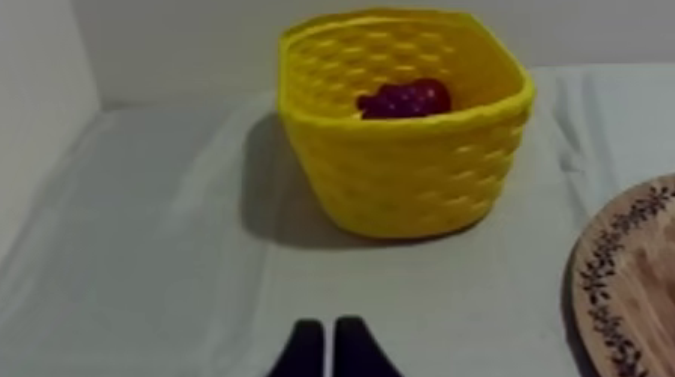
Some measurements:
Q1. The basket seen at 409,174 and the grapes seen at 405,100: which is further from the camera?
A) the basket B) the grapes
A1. B) the grapes

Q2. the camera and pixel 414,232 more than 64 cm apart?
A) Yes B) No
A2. B) No

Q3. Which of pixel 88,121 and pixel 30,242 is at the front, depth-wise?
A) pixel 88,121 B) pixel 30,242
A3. B) pixel 30,242

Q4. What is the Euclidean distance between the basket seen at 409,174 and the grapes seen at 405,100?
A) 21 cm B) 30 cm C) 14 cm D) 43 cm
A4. C) 14 cm

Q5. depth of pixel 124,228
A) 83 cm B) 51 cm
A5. B) 51 cm

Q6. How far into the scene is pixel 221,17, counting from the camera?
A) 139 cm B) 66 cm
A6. B) 66 cm

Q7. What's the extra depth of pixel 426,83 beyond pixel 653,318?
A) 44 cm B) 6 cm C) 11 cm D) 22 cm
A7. D) 22 cm

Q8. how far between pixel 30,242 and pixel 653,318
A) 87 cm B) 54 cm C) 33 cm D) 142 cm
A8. B) 54 cm

